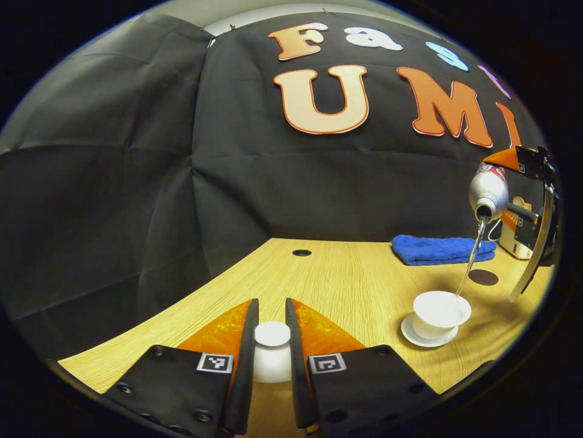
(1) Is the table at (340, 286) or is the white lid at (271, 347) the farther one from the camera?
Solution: The table.
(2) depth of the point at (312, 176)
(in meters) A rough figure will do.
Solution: Approximately 0.61 meters.
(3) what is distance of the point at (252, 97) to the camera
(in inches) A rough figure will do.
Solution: Approximately 22 inches.
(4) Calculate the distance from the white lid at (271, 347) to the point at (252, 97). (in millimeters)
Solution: Approximately 755 millimeters.
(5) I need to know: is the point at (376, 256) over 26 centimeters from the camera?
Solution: Yes.
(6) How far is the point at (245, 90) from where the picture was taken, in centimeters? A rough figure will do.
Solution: Approximately 55 centimeters.
